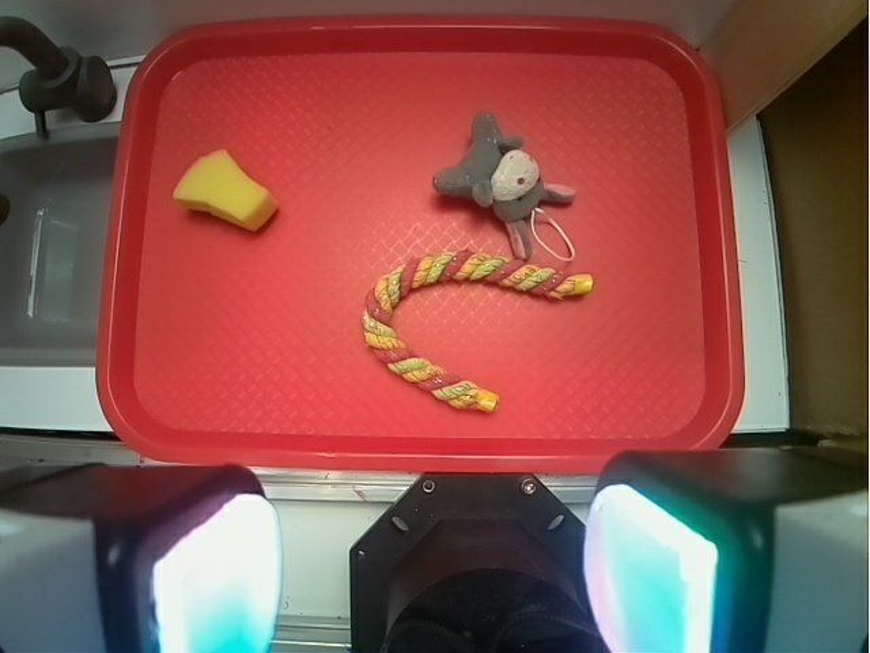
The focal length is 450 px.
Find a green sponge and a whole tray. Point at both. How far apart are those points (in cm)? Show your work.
Green sponge: pixel (224, 192), depth: about 28.7 cm
Whole tray: pixel (422, 415), depth: about 29.3 cm
Gap in the image plane: about 19.3 cm
Depth gap = 29.3 - 28.7 = 0.6 cm
Distance = sqrt(gap in the image plane^2 + depth gap^2) = sqrt(19.3^2 + 0.6^2) = 19.3 cm
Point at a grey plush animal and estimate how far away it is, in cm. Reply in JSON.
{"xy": [496, 180], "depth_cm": 27.5}
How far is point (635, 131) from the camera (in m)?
0.308
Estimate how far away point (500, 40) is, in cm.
31.1
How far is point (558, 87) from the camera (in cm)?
31.2
